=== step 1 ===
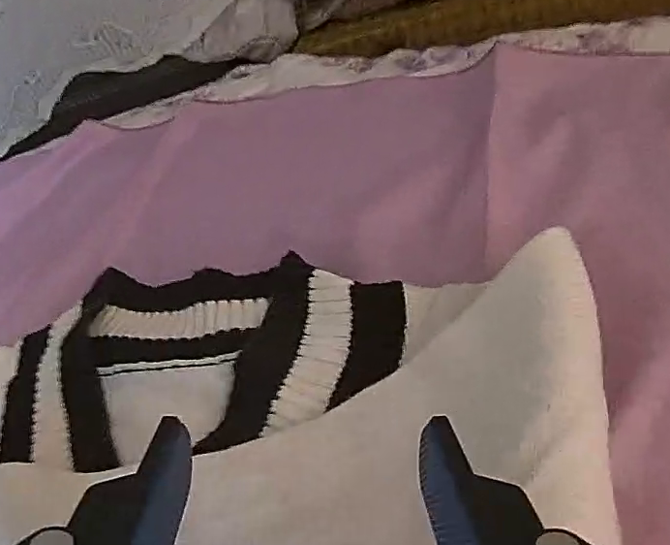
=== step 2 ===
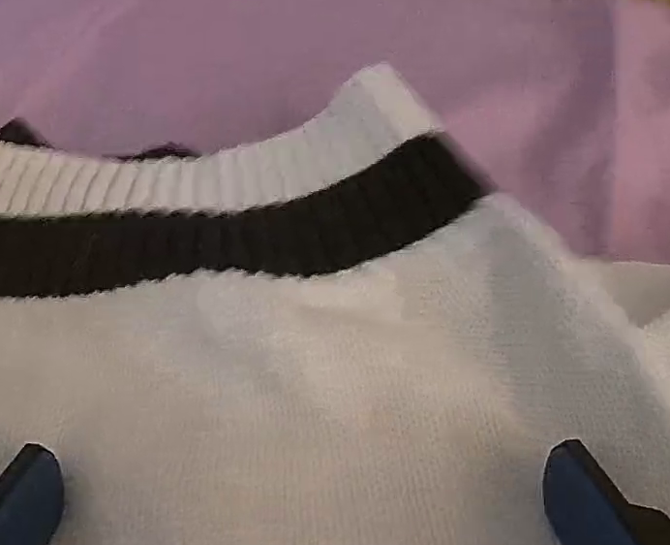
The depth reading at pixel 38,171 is 171 mm.
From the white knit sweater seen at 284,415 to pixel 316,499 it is 20 mm.
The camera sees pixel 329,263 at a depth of 149 mm.
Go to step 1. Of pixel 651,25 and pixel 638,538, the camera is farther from pixel 651,25.
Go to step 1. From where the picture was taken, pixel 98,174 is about 441 mm away.
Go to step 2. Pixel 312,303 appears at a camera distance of 141 mm.
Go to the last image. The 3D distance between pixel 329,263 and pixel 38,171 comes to 100 mm.
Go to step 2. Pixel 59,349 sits 134 mm from the camera.
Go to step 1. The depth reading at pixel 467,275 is 254 mm.
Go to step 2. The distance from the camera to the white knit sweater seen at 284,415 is 123 mm.
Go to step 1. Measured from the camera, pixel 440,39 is 455 mm away.
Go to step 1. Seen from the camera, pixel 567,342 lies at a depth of 188 mm.
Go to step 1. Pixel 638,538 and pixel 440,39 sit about 407 mm from each other.
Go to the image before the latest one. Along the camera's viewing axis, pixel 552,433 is 170 mm out.
